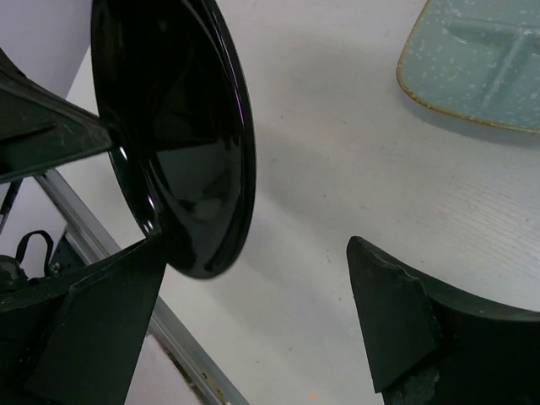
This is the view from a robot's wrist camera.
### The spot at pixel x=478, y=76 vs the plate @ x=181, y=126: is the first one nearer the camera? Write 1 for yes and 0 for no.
0

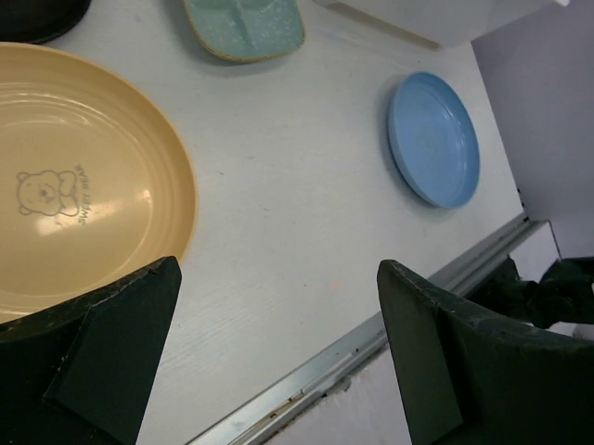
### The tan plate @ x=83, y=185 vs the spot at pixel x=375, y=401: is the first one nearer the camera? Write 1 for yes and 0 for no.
1

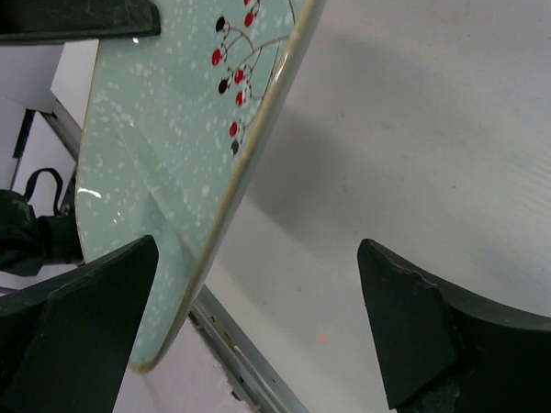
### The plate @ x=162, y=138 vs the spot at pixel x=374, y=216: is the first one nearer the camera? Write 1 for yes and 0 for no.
1

